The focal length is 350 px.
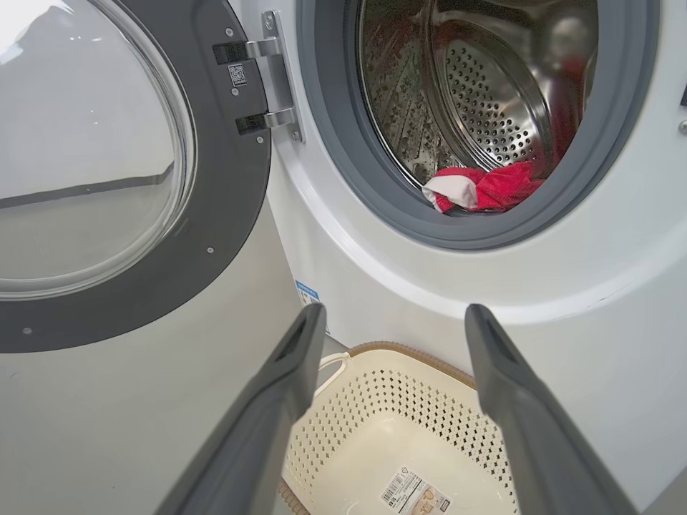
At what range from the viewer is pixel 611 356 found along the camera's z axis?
26.9 cm

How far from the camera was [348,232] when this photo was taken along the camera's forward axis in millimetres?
502

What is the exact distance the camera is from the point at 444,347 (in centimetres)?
43.5

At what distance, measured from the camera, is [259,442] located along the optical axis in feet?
0.216

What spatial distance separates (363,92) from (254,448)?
47.7 cm

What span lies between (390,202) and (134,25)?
294mm

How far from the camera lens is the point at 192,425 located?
612 mm

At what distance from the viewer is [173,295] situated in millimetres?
471

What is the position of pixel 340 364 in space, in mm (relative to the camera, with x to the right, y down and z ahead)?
(-4, 151, 487)

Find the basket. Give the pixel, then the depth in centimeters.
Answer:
(385,400), 53.7 centimeters

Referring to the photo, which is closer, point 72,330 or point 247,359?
point 72,330

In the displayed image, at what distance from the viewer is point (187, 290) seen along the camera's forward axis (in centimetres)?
47.8

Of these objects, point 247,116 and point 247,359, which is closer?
point 247,116

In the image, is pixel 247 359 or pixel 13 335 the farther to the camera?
pixel 247 359

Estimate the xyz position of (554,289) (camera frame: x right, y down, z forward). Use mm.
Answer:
(193, 29, 302)

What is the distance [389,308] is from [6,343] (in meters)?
0.433

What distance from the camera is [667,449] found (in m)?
0.265

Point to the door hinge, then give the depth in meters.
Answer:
(270,86), 0.451 meters

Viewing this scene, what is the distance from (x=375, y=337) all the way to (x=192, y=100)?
394mm
